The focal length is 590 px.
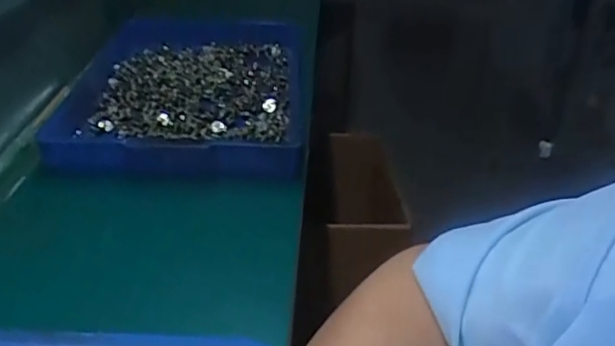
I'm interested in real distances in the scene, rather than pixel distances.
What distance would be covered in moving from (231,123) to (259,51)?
23.4cm

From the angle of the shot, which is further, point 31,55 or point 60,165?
point 31,55

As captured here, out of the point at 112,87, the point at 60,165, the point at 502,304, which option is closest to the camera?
the point at 502,304

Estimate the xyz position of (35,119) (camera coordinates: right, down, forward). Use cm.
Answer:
(-34.7, -6.8, 76.2)

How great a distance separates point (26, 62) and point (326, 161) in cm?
70.8

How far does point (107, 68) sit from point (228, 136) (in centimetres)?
25.3

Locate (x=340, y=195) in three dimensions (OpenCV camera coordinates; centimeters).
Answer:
(8.7, 6.0, 156.4)

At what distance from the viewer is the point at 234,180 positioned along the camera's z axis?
654 mm

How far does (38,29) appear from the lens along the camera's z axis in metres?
1.12

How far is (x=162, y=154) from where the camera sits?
2.078 ft

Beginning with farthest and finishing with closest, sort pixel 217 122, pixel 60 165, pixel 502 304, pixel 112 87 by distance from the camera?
1. pixel 112 87
2. pixel 217 122
3. pixel 60 165
4. pixel 502 304

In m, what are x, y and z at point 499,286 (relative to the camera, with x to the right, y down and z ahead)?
(0.101, 0.060, 0.310)

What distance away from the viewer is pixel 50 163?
2.112ft

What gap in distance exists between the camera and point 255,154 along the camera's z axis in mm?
647

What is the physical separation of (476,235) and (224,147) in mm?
345

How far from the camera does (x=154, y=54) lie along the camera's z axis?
3.065ft

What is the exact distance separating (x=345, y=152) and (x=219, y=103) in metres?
0.75

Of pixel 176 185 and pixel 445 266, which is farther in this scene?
pixel 176 185

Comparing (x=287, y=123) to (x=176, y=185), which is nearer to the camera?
(x=176, y=185)

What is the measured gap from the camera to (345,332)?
1.114 ft

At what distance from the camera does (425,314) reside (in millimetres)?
340

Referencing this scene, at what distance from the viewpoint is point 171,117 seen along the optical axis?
75.9 centimetres

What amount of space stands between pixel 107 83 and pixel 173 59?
0.12 meters
